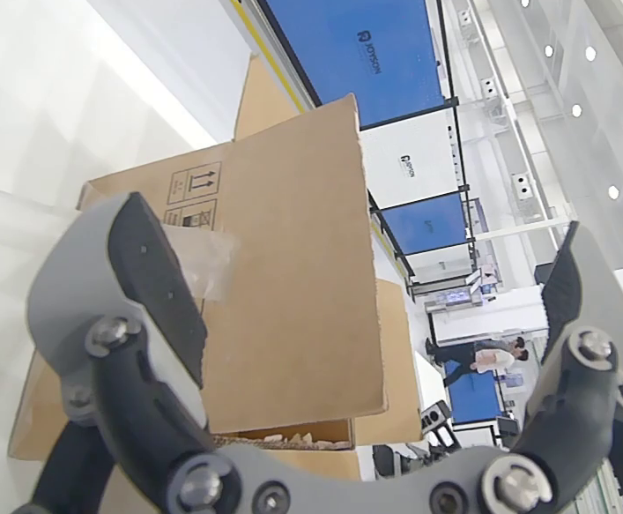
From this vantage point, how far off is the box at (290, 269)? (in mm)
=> Its depth is about 294 millimeters.
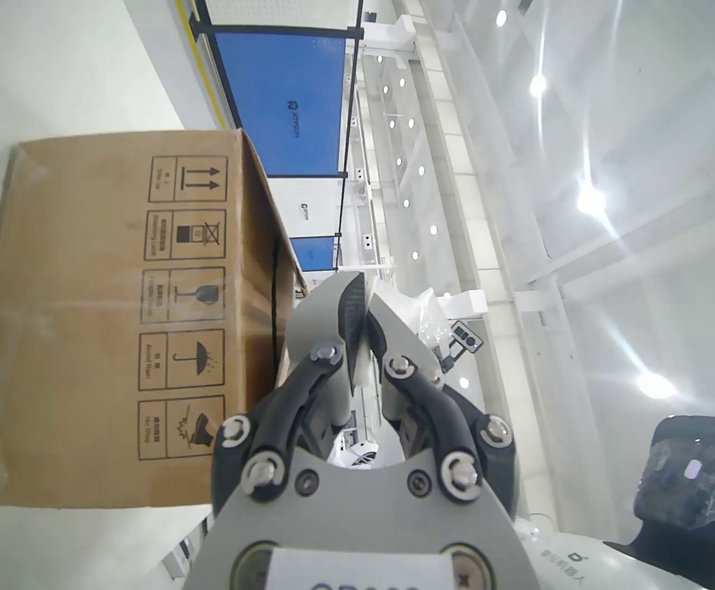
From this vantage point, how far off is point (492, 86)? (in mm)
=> Its depth is about 5015 millimeters.
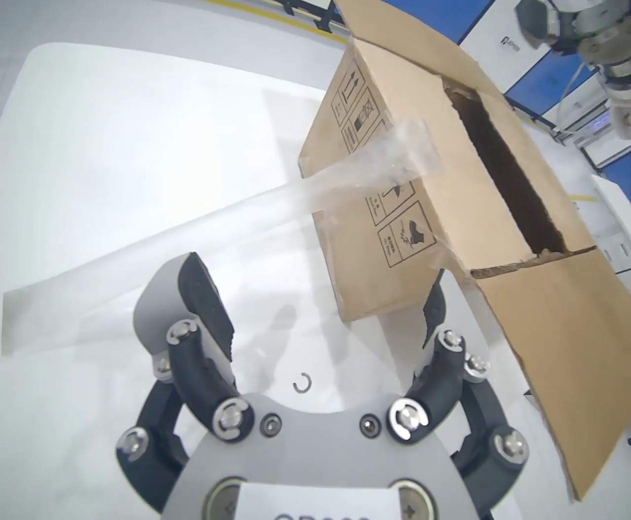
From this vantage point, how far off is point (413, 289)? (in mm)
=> Its depth is about 177 millimeters.
